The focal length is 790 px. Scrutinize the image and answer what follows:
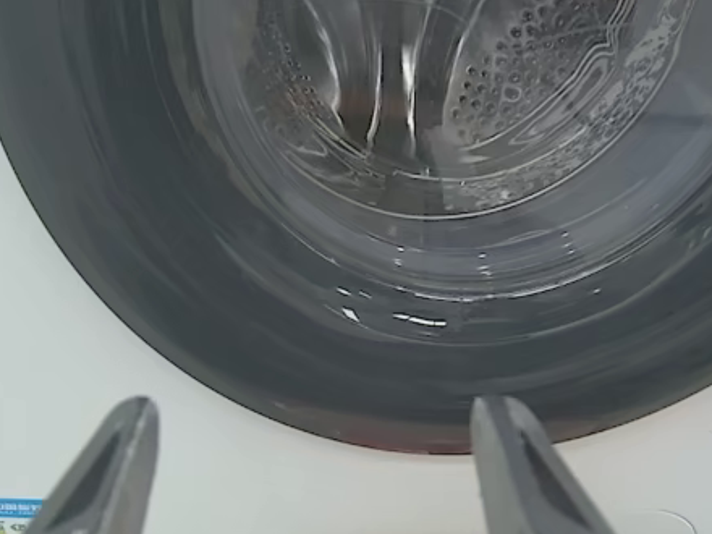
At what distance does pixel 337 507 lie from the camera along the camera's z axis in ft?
1.826

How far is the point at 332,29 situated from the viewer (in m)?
0.444

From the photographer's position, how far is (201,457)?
0.529 m

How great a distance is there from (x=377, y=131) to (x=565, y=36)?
0.114 metres

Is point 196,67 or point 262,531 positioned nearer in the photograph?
point 196,67

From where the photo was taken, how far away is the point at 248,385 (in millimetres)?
466

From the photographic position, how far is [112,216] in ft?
1.366

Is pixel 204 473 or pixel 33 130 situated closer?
pixel 33 130

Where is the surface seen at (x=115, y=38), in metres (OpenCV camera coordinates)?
(-0.114, -0.107, 0.387)

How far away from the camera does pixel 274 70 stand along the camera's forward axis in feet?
1.435

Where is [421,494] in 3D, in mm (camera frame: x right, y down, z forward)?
(48, 164, 554)

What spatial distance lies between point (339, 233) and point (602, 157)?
0.165 m

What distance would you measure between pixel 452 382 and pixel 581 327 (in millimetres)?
84

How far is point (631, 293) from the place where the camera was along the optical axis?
18.92 inches

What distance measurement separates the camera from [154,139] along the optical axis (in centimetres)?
41.2

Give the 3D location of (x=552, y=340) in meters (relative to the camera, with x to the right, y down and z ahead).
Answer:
(0.119, 0.045, 0.480)

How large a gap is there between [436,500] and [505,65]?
29.6 centimetres

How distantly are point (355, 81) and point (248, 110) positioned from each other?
0.212 feet

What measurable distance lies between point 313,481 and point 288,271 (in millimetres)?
173

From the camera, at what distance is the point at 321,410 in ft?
1.566
